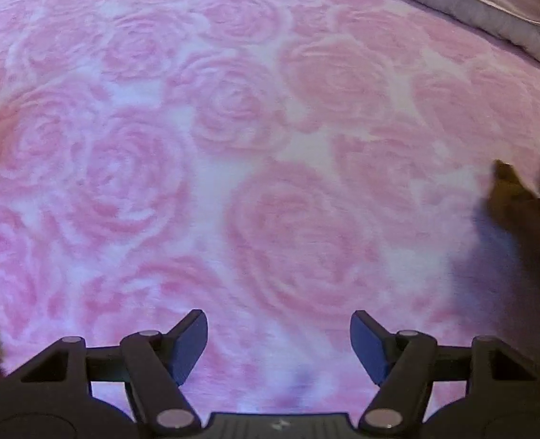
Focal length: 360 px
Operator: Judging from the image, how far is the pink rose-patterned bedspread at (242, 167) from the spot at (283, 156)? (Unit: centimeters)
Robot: 3.6 centimeters
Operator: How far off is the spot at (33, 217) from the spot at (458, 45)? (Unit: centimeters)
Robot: 57.5 centimeters
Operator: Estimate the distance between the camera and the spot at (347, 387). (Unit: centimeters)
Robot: 21.2 centimeters
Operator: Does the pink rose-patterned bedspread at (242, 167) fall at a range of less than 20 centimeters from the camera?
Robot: No
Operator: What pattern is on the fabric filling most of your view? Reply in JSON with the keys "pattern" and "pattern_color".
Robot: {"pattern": "roses", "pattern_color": "pink"}
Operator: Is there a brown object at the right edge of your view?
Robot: Yes, there is.
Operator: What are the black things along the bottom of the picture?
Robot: Parts of your gripper
